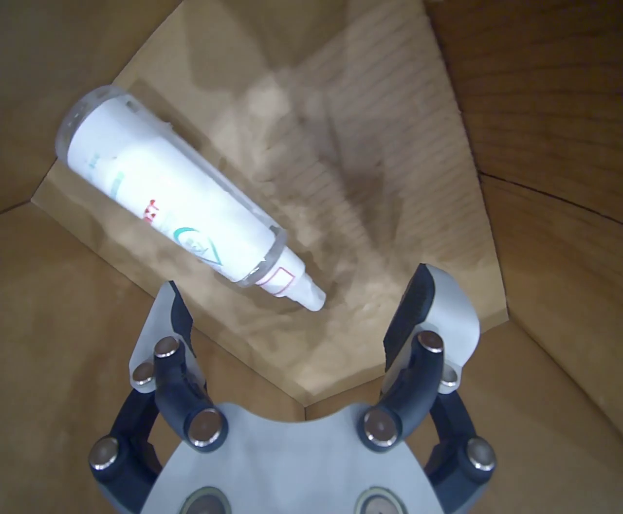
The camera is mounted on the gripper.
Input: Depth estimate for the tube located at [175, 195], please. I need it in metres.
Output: 0.091 metres
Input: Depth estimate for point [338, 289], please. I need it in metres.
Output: 0.170 metres
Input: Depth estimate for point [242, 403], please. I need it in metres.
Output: 0.185 metres
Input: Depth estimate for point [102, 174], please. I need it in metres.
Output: 0.083 metres
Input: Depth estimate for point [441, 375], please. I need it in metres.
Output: 0.069 metres
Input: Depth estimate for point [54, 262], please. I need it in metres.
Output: 0.123 metres
